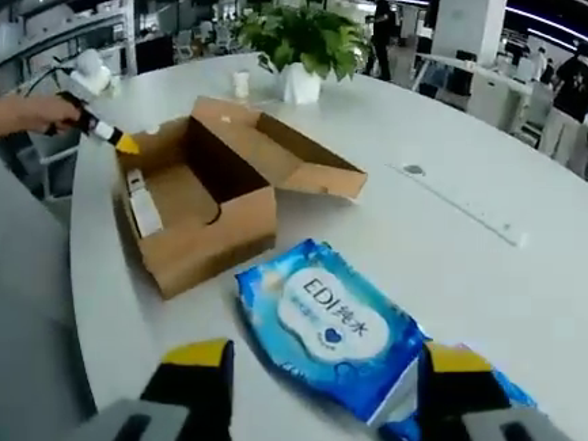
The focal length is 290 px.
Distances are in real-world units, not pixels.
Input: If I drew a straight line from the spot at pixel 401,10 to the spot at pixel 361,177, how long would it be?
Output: They're about 640.0 cm apart.
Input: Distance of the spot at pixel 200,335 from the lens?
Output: Maybe 26.2 cm.
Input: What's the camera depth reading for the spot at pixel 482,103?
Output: 241.3 cm from the camera.
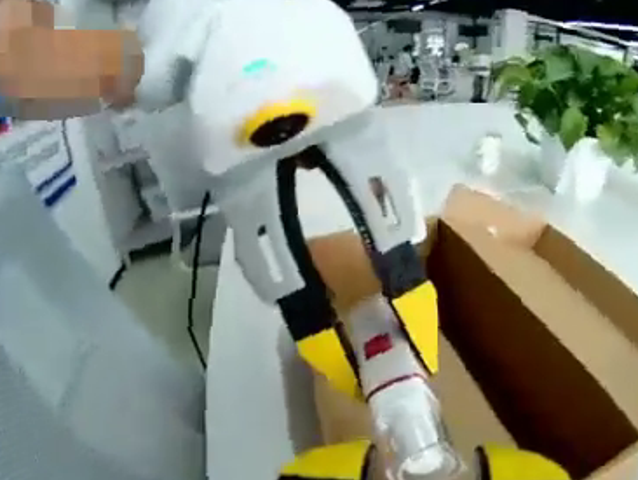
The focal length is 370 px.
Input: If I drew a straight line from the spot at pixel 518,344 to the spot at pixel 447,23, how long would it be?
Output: They're about 684.1 cm apart.
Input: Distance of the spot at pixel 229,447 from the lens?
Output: Maybe 26.9 cm.
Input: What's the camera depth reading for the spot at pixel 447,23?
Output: 547.4 cm from the camera.
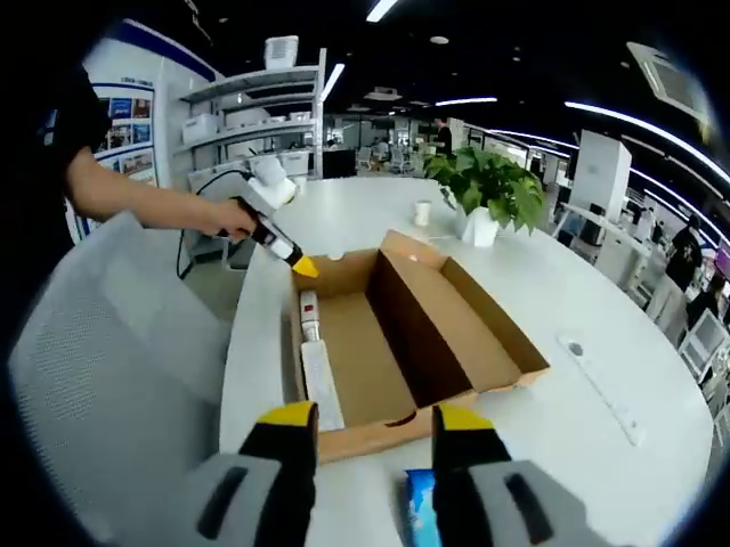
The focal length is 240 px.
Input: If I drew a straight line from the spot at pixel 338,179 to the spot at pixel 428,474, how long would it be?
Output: They're about 168.8 cm apart.
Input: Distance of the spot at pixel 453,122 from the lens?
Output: Maybe 469.7 cm.
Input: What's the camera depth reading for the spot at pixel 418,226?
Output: 78.7 cm from the camera.
